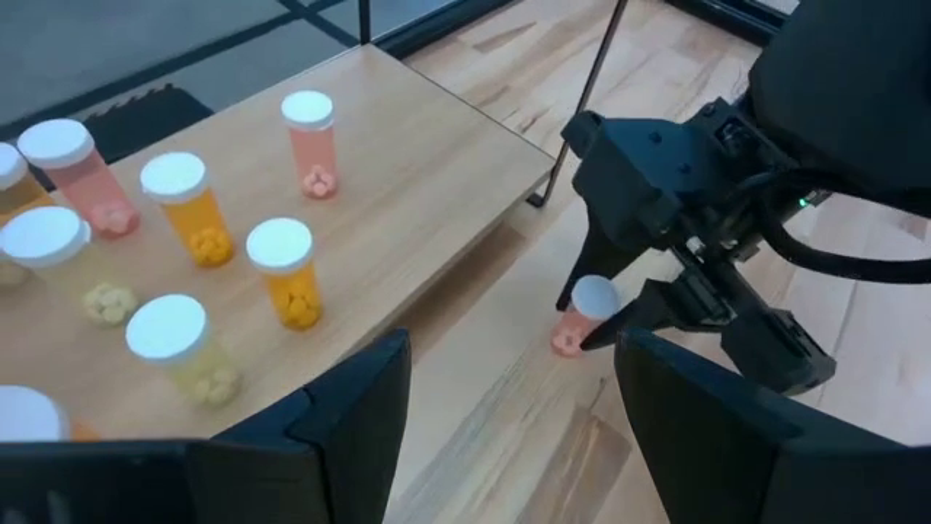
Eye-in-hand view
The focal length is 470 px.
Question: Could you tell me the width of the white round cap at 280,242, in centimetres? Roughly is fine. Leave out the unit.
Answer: 3

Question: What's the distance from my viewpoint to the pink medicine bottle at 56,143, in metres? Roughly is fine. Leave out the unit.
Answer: 0.21

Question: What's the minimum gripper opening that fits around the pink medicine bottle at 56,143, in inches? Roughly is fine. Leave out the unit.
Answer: 1

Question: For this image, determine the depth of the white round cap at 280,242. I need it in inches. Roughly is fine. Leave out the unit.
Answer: 8

